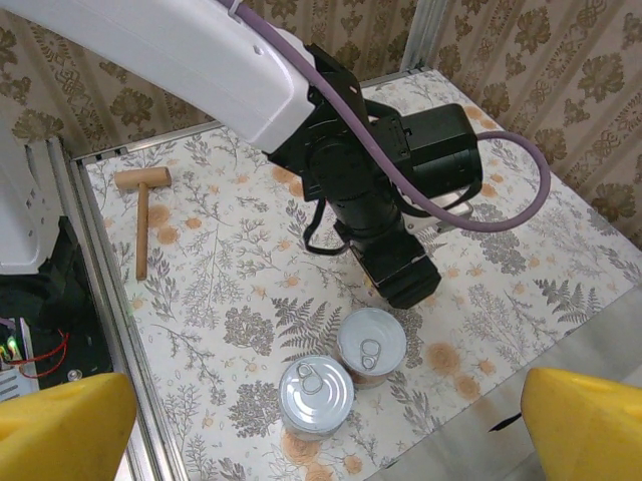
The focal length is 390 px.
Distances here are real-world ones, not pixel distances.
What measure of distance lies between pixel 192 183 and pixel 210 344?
0.26 m

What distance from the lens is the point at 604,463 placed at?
0.07 meters

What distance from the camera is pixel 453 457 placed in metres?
0.42

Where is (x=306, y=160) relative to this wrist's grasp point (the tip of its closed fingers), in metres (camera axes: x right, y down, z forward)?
(-0.013, -0.089, 0.169)

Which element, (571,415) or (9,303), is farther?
(9,303)

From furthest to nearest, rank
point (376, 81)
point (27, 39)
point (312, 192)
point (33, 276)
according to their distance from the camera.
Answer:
point (376, 81) → point (27, 39) → point (33, 276) → point (312, 192)

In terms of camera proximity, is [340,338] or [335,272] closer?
[340,338]

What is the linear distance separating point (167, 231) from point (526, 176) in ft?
1.94

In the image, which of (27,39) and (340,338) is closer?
(340,338)

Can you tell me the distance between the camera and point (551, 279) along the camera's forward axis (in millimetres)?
558

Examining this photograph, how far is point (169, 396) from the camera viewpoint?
0.43 m

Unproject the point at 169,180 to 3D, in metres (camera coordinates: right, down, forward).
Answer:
(-0.231, -0.089, 0.583)

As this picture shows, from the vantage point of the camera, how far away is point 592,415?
70 millimetres

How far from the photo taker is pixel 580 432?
0.07m

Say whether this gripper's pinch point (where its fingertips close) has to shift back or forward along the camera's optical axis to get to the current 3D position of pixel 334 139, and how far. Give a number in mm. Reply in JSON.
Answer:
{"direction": "forward", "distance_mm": 159}

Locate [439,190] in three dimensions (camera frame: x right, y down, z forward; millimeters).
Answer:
(92, -39, 309)

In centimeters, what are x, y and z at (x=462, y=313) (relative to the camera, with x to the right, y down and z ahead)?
(18.3, 9.6, 51.5)

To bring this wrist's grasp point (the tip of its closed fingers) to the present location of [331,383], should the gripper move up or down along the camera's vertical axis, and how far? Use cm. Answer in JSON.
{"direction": "down", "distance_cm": 10.7}

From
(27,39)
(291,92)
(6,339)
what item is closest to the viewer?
(291,92)

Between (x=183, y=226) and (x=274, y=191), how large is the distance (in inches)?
5.68

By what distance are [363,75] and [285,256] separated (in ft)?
1.72

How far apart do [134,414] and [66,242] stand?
0.36 metres

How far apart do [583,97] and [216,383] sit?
683 mm

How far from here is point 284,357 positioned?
1.514 ft

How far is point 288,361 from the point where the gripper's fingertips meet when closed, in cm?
38.3

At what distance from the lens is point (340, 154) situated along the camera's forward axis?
0.26 meters

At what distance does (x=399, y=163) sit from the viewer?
28.9 cm
